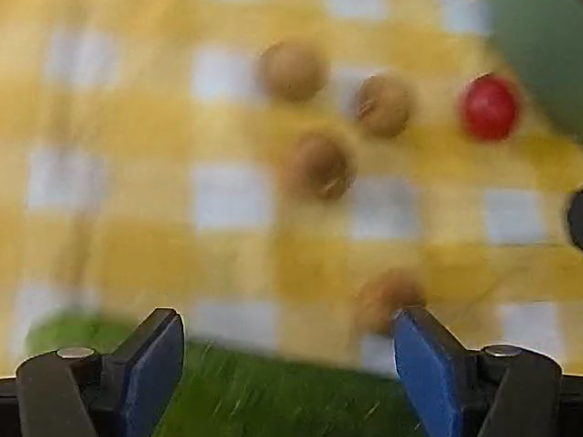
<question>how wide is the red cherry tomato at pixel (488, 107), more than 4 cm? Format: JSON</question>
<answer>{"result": false}</answer>
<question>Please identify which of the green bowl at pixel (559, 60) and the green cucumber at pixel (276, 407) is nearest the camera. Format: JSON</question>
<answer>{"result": "green cucumber"}</answer>
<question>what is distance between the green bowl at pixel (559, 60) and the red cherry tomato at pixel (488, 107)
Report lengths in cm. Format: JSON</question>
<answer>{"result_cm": 3.9}</answer>
